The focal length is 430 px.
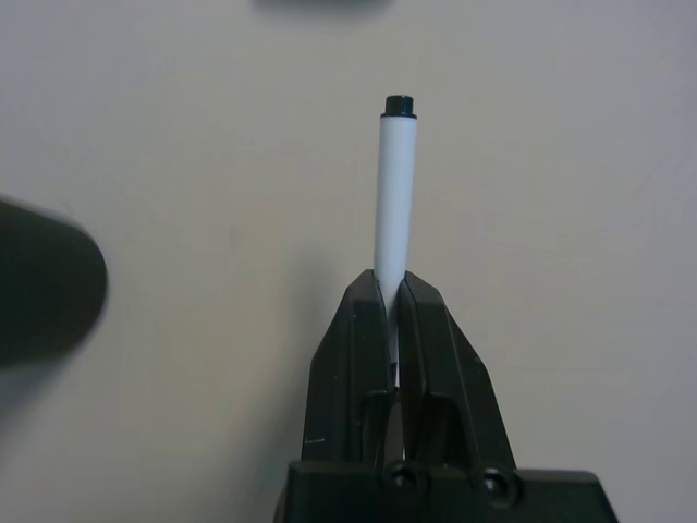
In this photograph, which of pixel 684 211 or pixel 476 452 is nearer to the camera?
pixel 476 452

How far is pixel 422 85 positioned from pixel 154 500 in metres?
0.22

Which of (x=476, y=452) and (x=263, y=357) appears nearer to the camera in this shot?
(x=476, y=452)

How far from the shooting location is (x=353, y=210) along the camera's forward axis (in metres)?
0.19

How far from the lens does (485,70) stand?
0.613 feet

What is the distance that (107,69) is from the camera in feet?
0.66

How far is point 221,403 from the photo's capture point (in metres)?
0.19

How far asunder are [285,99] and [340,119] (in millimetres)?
27

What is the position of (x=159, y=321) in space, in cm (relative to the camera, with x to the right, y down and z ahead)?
(-8.5, 2.6, 19.2)

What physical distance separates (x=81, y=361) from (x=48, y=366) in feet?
0.06

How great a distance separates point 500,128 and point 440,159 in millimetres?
29

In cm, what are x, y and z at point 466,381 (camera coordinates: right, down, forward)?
(2.3, 2.3, 8.2)

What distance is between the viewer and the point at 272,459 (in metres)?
0.18

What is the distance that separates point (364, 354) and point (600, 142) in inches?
6.13

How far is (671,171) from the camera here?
0.18m

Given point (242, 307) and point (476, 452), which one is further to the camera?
point (242, 307)

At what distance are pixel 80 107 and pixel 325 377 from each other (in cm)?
19.4

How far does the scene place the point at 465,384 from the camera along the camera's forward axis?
81 millimetres

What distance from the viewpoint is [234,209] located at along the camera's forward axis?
0.19m

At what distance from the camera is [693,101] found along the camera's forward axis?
0.588 ft

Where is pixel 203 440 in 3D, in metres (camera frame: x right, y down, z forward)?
(-0.064, 0.078, 0.187)
